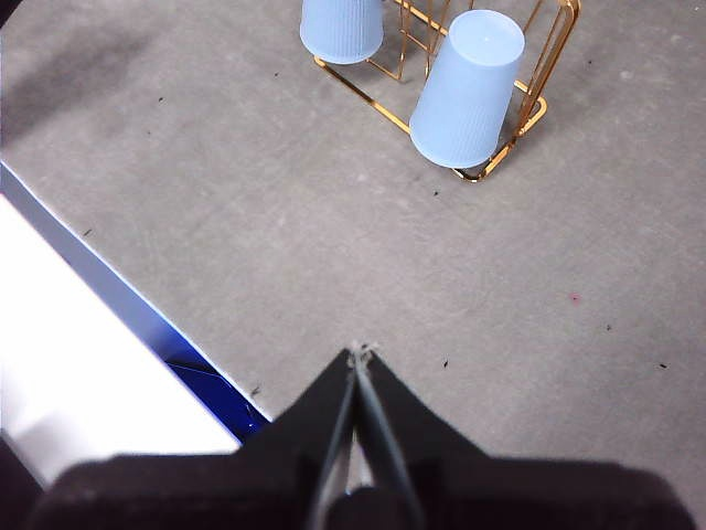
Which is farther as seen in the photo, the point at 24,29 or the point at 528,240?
the point at 24,29

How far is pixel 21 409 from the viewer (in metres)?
0.400

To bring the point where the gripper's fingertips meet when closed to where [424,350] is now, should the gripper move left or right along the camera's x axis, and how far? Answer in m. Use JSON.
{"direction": "right", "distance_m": 0.053}

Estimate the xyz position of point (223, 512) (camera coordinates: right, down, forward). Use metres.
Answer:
(-0.015, 0.026, 0.053)

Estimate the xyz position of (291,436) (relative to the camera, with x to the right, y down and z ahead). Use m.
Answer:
(-0.012, 0.029, 0.084)

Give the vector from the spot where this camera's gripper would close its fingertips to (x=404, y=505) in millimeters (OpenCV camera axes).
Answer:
(5, 6, -49)

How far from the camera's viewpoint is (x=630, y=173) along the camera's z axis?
1.624 ft

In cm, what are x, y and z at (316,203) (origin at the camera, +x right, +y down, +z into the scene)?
(-4.4, -5.7, 47.8)

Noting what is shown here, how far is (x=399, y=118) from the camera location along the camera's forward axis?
0.513 meters

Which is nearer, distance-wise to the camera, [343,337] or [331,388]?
[331,388]

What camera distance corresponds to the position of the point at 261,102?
0.517 meters

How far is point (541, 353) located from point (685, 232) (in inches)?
7.52

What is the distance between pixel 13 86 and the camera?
0.515m

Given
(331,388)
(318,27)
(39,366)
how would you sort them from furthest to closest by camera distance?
(318,27) → (39,366) → (331,388)

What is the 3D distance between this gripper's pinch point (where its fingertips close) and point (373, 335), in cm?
31.3

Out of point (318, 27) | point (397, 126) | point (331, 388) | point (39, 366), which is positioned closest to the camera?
point (331, 388)

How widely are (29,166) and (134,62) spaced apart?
15.1 centimetres

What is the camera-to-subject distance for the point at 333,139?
19.82 inches

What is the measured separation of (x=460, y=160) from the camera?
0.441 meters

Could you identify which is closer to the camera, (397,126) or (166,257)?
(166,257)

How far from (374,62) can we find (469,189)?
17.7 centimetres

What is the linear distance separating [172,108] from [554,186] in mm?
391

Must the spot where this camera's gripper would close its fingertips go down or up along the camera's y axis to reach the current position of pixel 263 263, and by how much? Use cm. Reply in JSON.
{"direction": "up", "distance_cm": 3.0}

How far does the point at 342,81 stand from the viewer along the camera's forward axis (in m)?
0.528

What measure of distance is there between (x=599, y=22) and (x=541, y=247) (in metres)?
0.292

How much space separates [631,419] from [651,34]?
423 mm

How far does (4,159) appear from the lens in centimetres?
48.5
